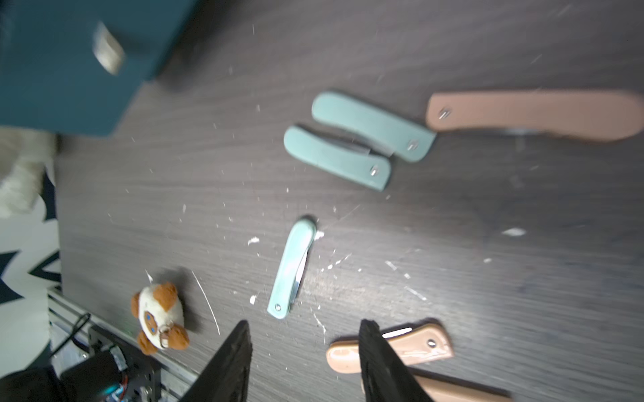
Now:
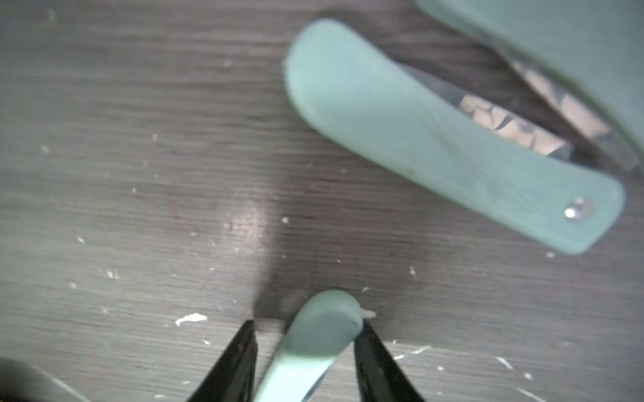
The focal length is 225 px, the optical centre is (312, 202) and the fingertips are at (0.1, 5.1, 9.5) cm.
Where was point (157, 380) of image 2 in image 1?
[235, 280]
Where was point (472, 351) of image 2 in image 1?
[371, 256]
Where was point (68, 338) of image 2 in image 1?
[209, 254]
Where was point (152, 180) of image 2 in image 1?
[249, 180]
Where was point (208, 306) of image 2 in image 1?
[260, 233]
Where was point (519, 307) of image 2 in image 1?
[384, 227]
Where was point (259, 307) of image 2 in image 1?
[278, 231]
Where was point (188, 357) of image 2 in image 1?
[249, 264]
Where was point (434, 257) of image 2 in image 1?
[342, 201]
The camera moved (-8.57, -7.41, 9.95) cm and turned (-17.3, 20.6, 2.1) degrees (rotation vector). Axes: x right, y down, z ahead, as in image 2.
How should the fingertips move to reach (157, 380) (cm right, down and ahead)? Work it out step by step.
Same point in image 1: (235, 280)
Lens distortion: small
Without the rotation = (235, 280) rotated by (17.3, -20.6, -2.1) degrees = (138, 222)
Disparity in y = 222 - 380 = -158 px
Pixels from centre = 222 - 202 = 20 px
Depth = (focal length * move down - pixels from centre * move ahead) / disparity = (225 * (-7.41) - 20 * 9.95) / (-158) = (-1667.25 - 199) / (-158) = -1866.25 / (-158) = 11.8 cm
Right of the camera ~ -8.1 cm
Down from the camera ~ 8.7 cm
From the fingertips = (right, down, depth) - fingertips = (-8.1, 8.7, 11.8) - (0.1, 5.1, 9.5) = (-8.2, 3.6, 2.3) cm
Between the fingers? no
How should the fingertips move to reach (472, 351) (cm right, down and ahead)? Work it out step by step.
Same point in image 1: (371, 256)
Lens distortion: small
Without the rotation = (371, 256) rotated by (17.3, -20.6, -2.1) degrees = (288, 185)
Disparity in x = 288 - 472 = -184 px
Pixels from centre = 288 - 312 = -24 px
Depth = (focal length * move right - pixels from centre * move ahead) / disparity = (225 * (-8.57) - (-24) * 9.95) / (-184) = (-1928.25 - (-238.8)) / (-184) = -1689.45 / (-184) = 9.2 cm
Right of the camera ~ 6.6 cm
Down from the camera ~ 5.7 cm
From the fingertips = (right, down, depth) - fingertips = (6.6, 5.7, 9.2) - (0.1, 5.1, 9.5) = (6.5, 0.6, -0.3) cm
Between the fingers? no
